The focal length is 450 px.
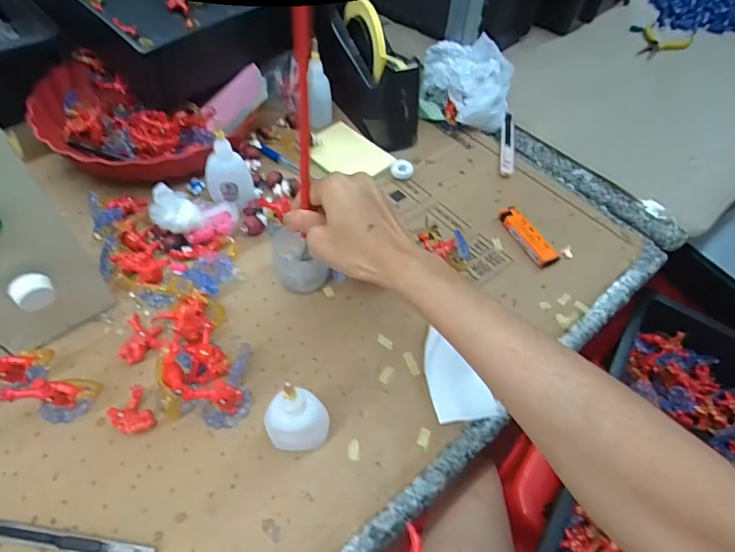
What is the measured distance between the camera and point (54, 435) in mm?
345

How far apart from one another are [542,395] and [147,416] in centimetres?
28.0

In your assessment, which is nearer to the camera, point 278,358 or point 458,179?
point 278,358

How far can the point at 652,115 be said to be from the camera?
0.680 m

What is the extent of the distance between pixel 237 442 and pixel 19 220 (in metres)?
0.217

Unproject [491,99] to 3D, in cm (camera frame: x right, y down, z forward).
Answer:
(15.9, -22.5, 58.3)

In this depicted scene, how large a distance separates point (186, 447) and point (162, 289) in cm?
14.6

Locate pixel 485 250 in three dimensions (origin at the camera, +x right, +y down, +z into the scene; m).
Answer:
(0.125, -0.027, 0.481)

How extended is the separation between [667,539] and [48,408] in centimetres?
40.9

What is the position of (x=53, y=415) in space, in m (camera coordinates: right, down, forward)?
(-0.241, 0.107, 0.349)

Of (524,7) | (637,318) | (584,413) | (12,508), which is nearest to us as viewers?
(584,413)

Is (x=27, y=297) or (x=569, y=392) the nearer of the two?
(x=569, y=392)

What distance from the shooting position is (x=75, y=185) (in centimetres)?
50.4

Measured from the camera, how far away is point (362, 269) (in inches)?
12.49

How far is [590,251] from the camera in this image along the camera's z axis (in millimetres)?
490

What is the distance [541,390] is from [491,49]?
1.671 feet

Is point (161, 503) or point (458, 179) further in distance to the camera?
point (458, 179)

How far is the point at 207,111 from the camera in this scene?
56.1 cm

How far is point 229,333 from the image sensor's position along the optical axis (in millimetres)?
403

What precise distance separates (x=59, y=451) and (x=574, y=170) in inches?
24.21

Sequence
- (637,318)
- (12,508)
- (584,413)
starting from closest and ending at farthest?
(584,413) → (12,508) → (637,318)

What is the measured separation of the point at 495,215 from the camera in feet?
1.673

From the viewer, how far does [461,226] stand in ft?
1.647
